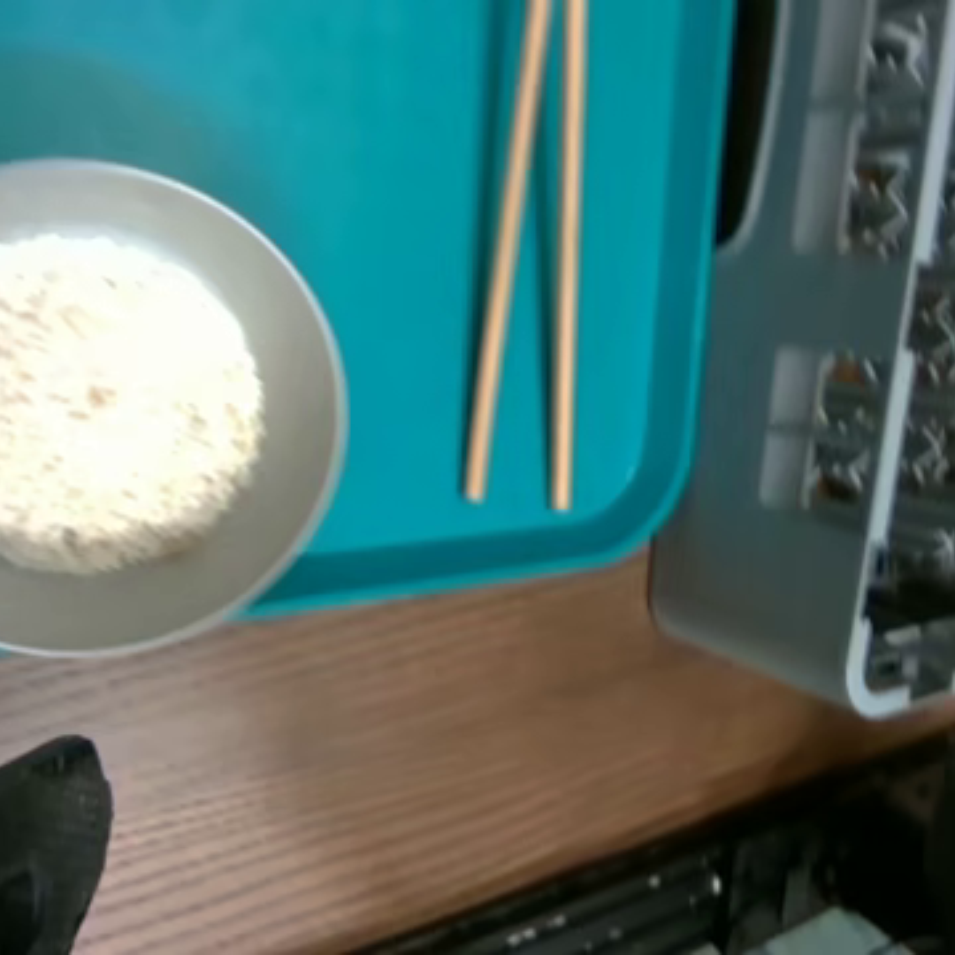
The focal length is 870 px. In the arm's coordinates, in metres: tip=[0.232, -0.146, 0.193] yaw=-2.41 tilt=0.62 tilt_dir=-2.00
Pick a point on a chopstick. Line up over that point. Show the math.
Chopstick: at (529, 91)
Spot straight below the gripper: (171, 475)
Offset right in the picture ~ 0.117 m
Offset up in the picture ~ 0.115 m
Picture right, in the arm's axes = (cos(yaw), sin(yaw)) = (cos(-2.41), sin(-2.41)) = (-0.744, -0.668)
Picture up, in the arm's axes = (-sin(yaw), cos(yaw)) = (0.668, -0.744)
Move = offset right * picture right + offset up * picture up = 0.117 * (-0.744, -0.668) + 0.115 * (0.668, -0.744) = (-0.010, -0.164) m
Goal = tip + move = (0.232, -0.146) + (-0.010, -0.164) = (0.222, -0.310) m
Distance to move = sqrt((-0.010)**2 + (-0.164)**2) = 0.164 m
Already lined up (within 0.02 m)? 0.164 >= 0.02, so no
